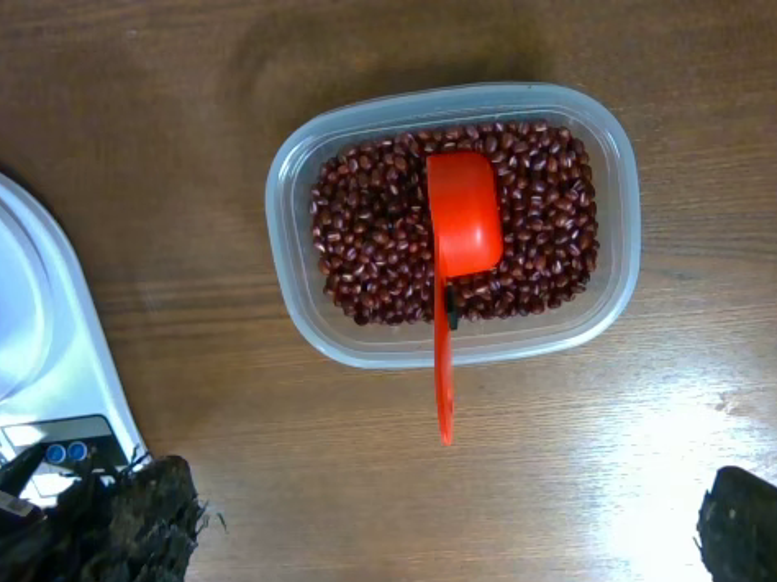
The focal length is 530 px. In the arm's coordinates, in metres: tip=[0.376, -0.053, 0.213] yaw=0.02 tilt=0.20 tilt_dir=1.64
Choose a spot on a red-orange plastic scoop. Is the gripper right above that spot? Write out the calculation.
Red-orange plastic scoop: at (463, 190)
Going straight down, the gripper lands at: (461, 289)
Offset right in the image ≈ 0.001 m
Offset up in the image ≈ 0.047 m
Image right, in the arm's axes = (cos(yaw), sin(yaw)) = (cos(0.02), sin(0.02)) = (1.000, 0.020)
Image up, in the arm's axes = (-sin(yaw), cos(yaw)) = (-0.020, 1.000)
Move = offset right × image right + offset up × image up = 0.001 × (1.000, 0.020) + 0.047 × (-0.020, 1.000) = (0.000, 0.047) m
New position = tip + move = (0.376, -0.053) + (0.000, 0.047) = (0.376, -0.006) m
Length of the move = √(0.000² + 0.047²) = 0.047 m
Lined up (within 0.02 m)? 0.047 ≥ 0.02, so no
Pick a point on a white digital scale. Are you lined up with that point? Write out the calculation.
White digital scale: at (28, 387)
Going straight down, the gripper lands at: (461, 289)
Offset right in the image ≈ -0.255 m
Offset up in the image ≈ -0.069 m
Image right, in the arm's axes = (cos(yaw), sin(yaw)) = (cos(0.02), sin(0.02)) = (1.000, 0.020)
Image up, in the arm's axes = (-sin(yaw), cos(yaw)) = (-0.020, 1.000)
Move = offset right × image right + offset up × image up = -0.255 × (1.000, 0.020) + (-0.069) × (-0.020, 1.000) = (-0.254, -0.074) m
New position = tip + move = (0.376, -0.053) + (-0.254, -0.074) = (0.122, -0.127) m
Length of the move = √((-0.254)² + (-0.074)²) = 0.265 m
Lined up (within 0.02 m)? 0.265 ≥ 0.02, so no
